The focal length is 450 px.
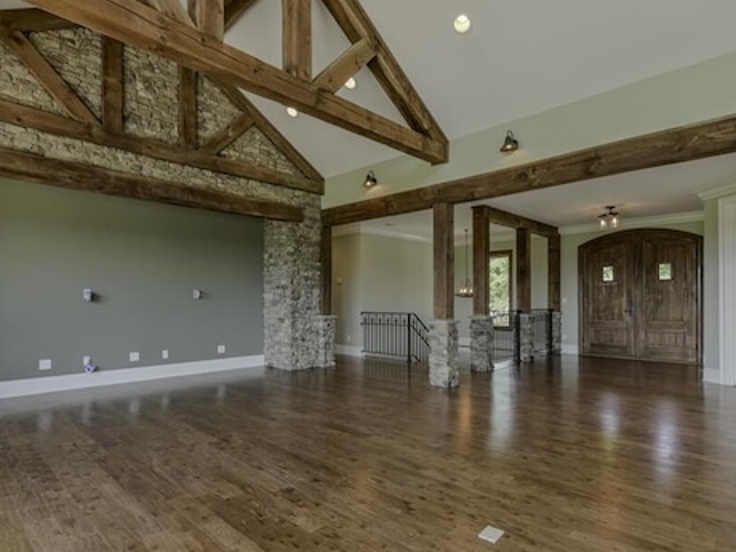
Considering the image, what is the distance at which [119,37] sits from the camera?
3.24m

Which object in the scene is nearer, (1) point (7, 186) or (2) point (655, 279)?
(1) point (7, 186)

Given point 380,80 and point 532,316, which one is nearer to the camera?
point 380,80

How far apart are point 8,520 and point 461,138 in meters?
6.27

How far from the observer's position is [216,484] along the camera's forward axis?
3062 mm

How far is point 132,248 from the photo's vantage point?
673 centimetres

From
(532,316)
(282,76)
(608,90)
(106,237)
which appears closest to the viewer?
(282,76)

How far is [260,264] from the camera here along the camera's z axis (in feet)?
27.8

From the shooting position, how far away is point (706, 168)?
6009 mm

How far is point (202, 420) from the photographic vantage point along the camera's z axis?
4651 millimetres

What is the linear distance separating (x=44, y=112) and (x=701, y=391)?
934 centimetres

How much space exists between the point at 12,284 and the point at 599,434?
711 centimetres

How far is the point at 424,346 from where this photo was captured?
1070 centimetres

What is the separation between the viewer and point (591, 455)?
3.79 meters

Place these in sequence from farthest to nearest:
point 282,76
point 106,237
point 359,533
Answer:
point 106,237
point 282,76
point 359,533

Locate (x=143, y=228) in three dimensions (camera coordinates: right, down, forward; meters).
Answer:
(-3.56, -0.75, 6.89)

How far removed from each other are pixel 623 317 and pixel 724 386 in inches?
128

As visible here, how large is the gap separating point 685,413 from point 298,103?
5.37 metres

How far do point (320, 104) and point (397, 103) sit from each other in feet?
6.03

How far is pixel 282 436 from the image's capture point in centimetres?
416

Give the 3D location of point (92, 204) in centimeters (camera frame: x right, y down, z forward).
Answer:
(-404, -105, 635)

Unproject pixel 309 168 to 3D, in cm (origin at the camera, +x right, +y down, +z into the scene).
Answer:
(-111, -198, 837)
